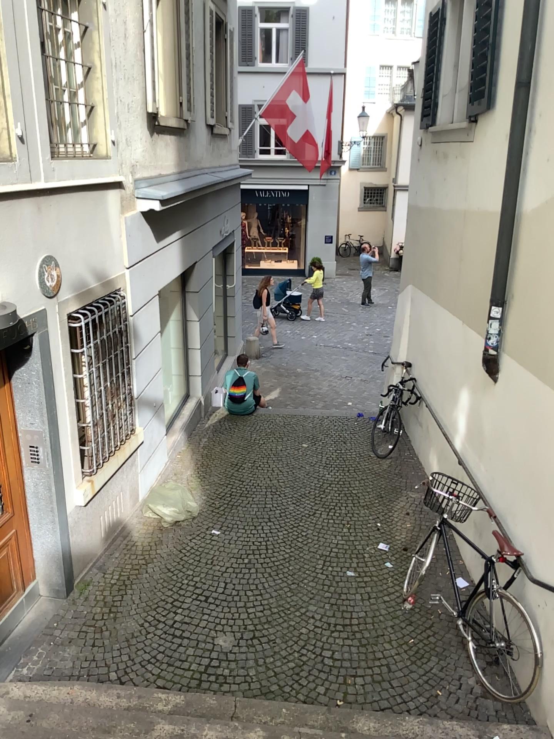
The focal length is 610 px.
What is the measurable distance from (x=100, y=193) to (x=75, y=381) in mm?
1446

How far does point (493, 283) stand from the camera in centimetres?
460

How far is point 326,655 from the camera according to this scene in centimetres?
425

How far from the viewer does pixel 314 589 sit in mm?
4996

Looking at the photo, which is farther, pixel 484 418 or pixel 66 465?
pixel 484 418

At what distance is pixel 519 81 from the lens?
165 inches

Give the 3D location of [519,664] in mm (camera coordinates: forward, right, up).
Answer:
(3955, 1573, -1953)

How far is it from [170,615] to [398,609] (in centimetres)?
176

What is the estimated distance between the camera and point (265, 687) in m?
3.89

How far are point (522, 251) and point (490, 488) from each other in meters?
1.77

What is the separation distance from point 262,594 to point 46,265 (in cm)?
300

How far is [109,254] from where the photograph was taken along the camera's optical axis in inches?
195

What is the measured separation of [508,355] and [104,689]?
3572 millimetres

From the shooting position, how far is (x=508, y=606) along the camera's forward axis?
418cm

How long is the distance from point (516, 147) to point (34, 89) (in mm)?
3178

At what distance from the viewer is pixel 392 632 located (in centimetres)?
451

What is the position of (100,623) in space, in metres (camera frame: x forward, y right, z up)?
(4.55, -1.30, -1.95)

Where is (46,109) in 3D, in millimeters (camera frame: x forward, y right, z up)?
(4473, -1678, 1838)

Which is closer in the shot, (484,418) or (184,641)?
(184,641)

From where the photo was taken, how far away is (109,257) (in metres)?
4.95
